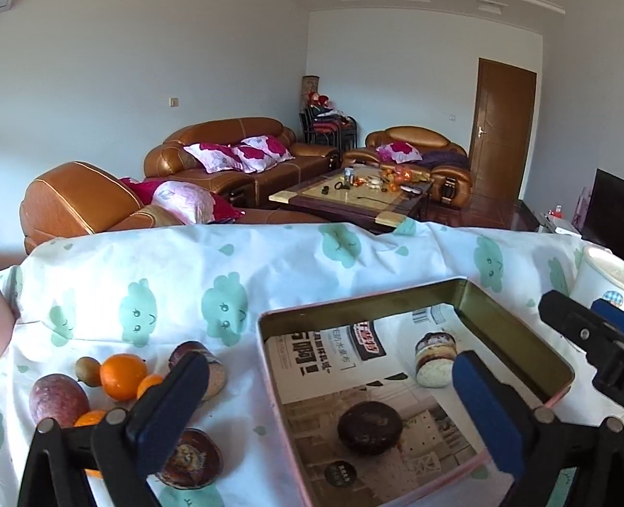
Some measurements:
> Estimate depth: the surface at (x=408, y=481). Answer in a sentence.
That's 13 cm.
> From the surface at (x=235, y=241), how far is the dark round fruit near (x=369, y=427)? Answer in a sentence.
My estimate is 20 cm.
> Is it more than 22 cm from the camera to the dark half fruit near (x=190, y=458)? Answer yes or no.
No.
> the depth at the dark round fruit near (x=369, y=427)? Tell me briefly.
About 14 cm.
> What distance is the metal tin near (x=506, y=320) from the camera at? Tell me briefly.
Around 21 cm.
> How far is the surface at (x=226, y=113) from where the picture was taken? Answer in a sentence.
I'd say 297 cm.
